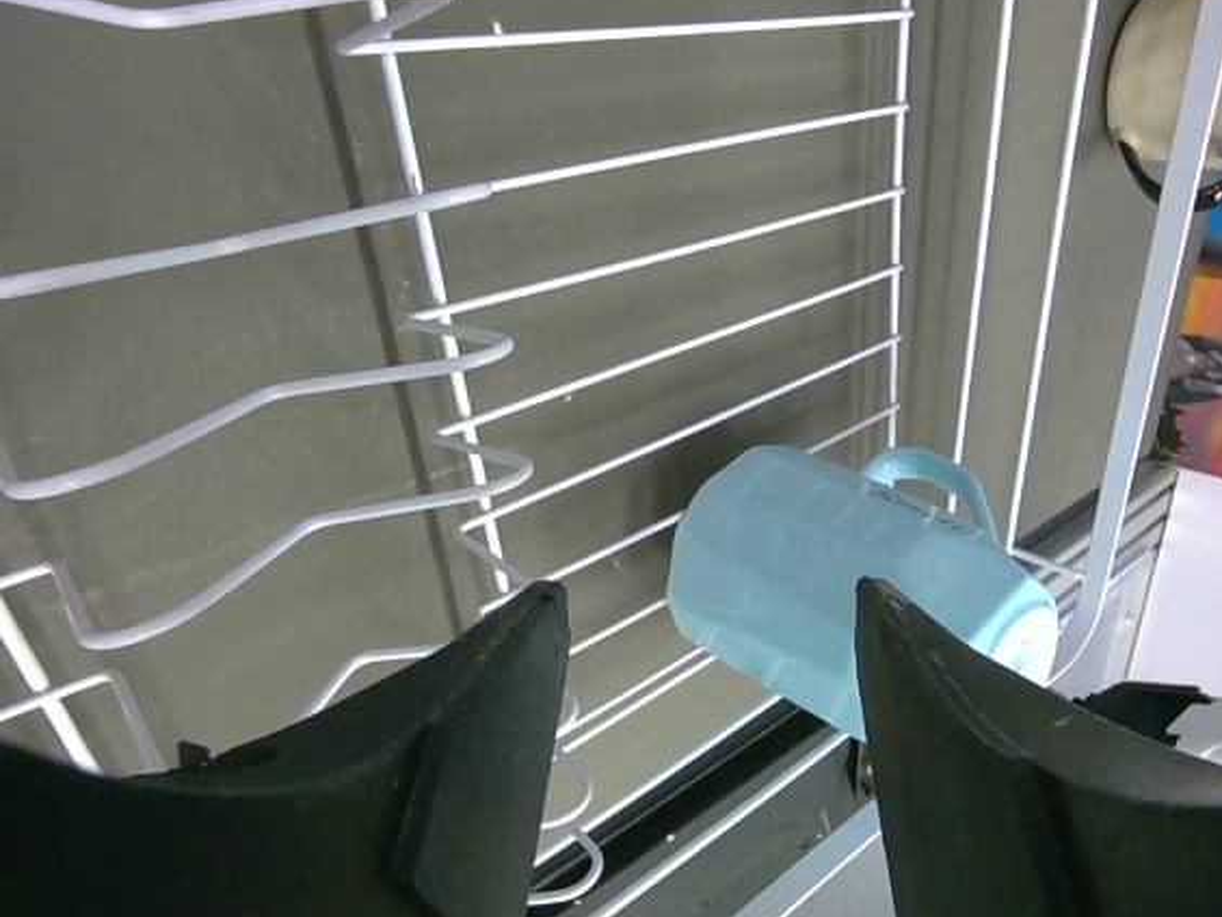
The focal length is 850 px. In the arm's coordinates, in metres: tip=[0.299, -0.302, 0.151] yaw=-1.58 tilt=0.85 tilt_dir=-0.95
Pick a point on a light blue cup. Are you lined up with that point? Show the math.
Light blue cup: pixel (775, 541)
Going straight down, the gripper lands at: (400, 420)
Offset right in the image: about 0.088 m
Offset up in the image: about -0.046 m
Image right, in the arm's axes = (cos(yaw), sin(yaw)) = (cos(-1.58), sin(-1.58)) = (-0.009, -1.000)
Image up, in the arm's axes = (-sin(yaw), cos(yaw)) = (1.000, -0.009)
Move = offset right * image right + offset up * image up = 0.088 * (-0.009, -1.000) + (-0.046) * (1.000, -0.009) = (-0.047, -0.088) m
New position = tip + move = (0.299, -0.302) + (-0.047, -0.088) = (0.252, -0.390) m
Length of the move = sqrt((-0.047)^2 + (-0.088)^2) = 0.100 m
Lined up (within 0.02 m)? 0.100 >= 0.02, so no
